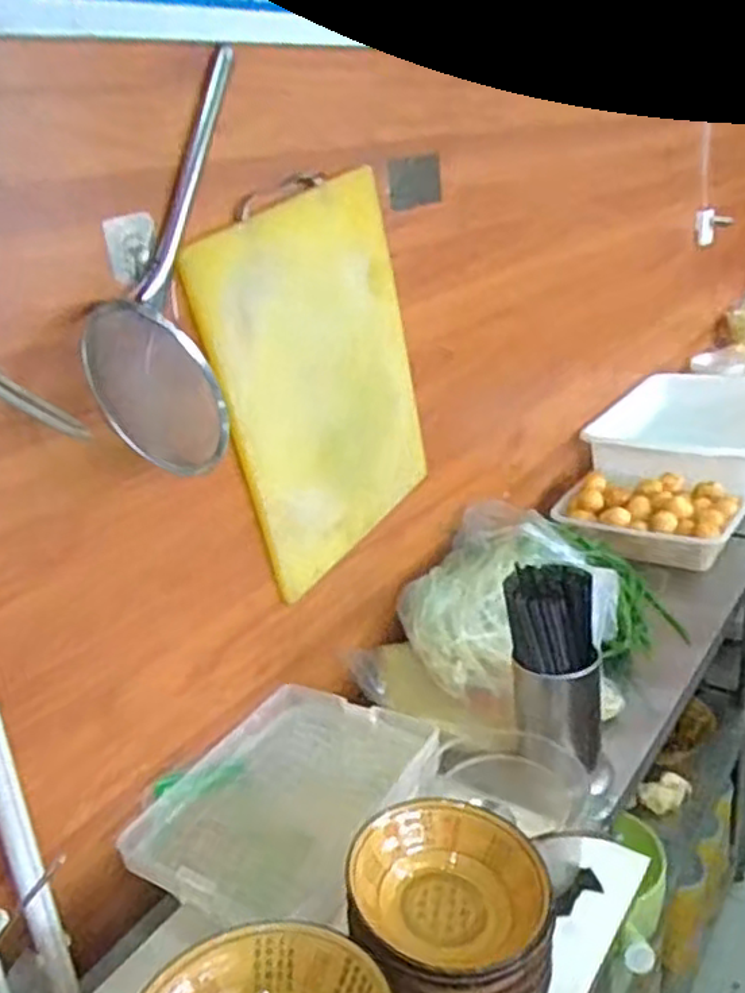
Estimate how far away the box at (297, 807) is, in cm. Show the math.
Opposite edges: (344, 699), (206, 920)
Real span ≈ 28.4 cm
Span in pixels = √((344 − 206)² + (920 − 699)²) = 261 px
Focal length ≈ 820 px
Depth = focal length × real span ÷ span in pixels = 820 × 28.4 ÷ 261 = 89.2 cm
